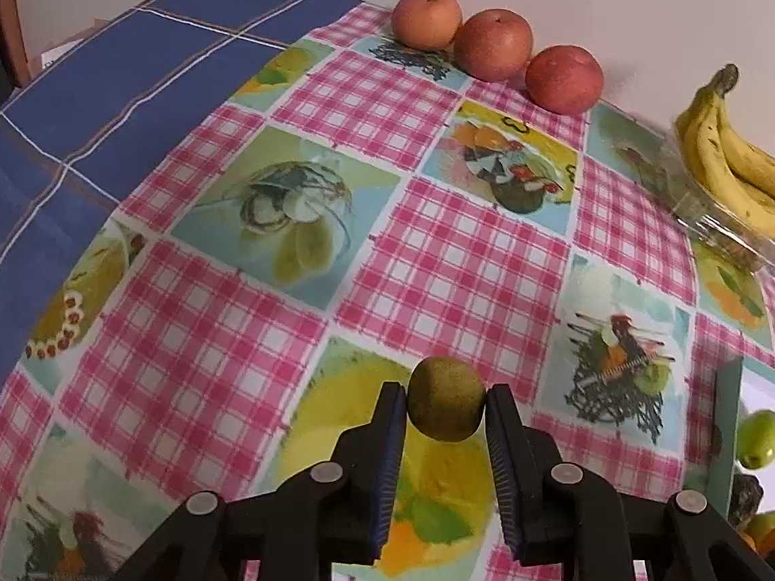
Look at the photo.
Find the true width of the small round brownish-green fruit at x=446, y=393.
-> 2.1 cm
please estimate depth for the small round brownish-green fruit at x=446, y=393
1) 10.6 cm
2) 1.2 cm
3) 2.5 cm
4) 5.1 cm
-> 1
what is distance between the small round brownish-green fruit at x=446, y=393 and the green oval fruit at x=761, y=429
1) 26.2 cm
2) 37.8 cm
3) 54.6 cm
-> 1
